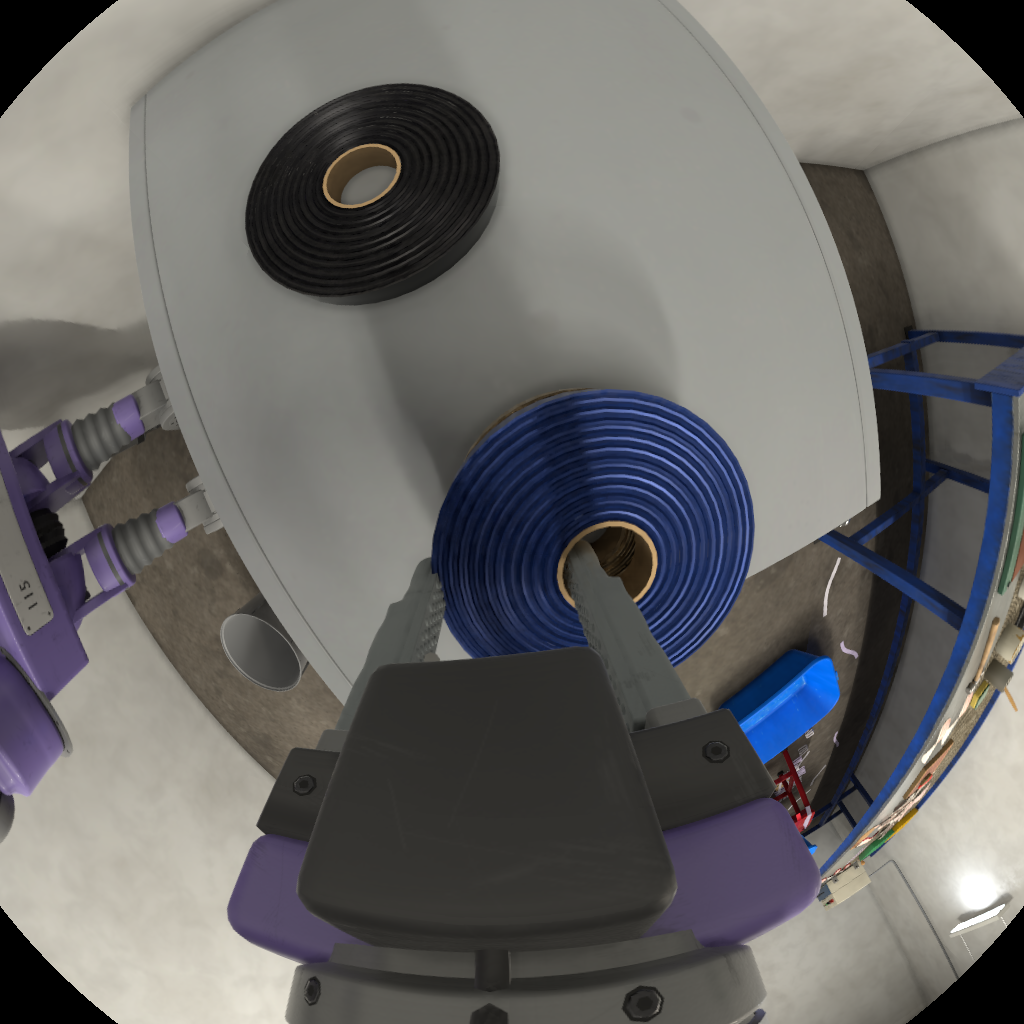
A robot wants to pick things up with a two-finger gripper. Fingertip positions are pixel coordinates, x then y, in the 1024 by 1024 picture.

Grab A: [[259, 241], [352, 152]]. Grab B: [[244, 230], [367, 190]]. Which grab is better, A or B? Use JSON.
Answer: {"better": "B", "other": "too_narrow"}

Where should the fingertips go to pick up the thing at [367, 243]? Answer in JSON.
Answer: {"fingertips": [[364, 195], [494, 249]]}

